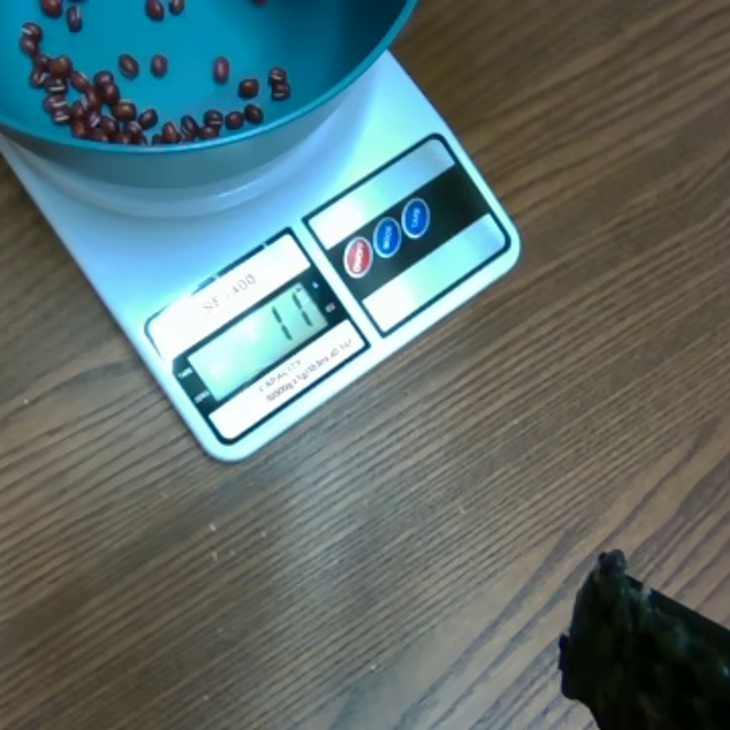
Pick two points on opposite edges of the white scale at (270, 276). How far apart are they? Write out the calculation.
Real span: about 14.9 cm
Edge pixels: (109, 303), (419, 92)
Span in the image = sqrt((419 - 109)^2 + (303 - 92)^2) = 375 px
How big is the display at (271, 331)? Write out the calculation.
Real span: about 5.1 cm
Edge pixels: (201, 380), (313, 303)
Span in the image = sqrt((313 - 201)^2 + (380 - 303)^2) = 136 px
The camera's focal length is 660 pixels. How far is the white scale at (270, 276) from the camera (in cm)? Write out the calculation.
Depth = focal length * real span / span in the image = 660 * 14.9 / 375 = 26.2 cm
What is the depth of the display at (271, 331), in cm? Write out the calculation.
Depth = focal length * real span / span in the image = 660 * 5.1 / 136 = 24.7 cm
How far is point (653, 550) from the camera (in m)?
0.26
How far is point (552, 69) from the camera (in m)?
0.29
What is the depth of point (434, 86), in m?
0.29
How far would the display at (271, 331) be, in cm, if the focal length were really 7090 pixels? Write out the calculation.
Depth = focal length * real span / span in the image = 7090 * 5.1 / 136 = 265.9 cm
